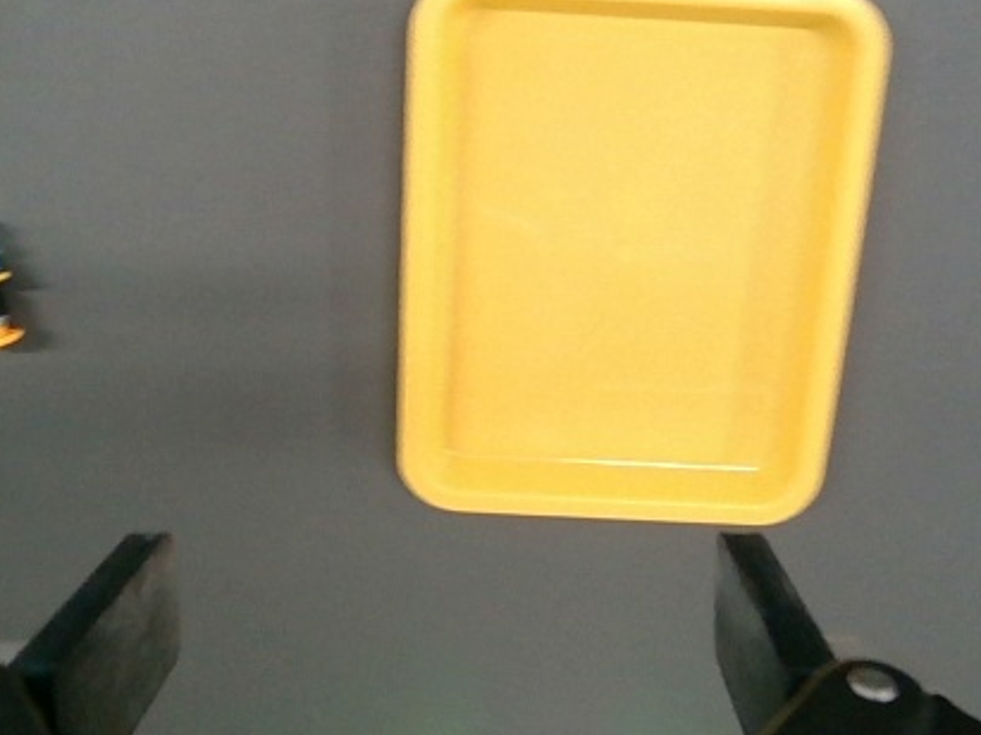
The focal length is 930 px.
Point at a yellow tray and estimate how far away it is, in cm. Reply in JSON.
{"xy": [636, 242], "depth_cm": 56.9}
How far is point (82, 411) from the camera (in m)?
0.605
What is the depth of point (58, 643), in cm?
11.7
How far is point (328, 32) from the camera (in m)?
0.541
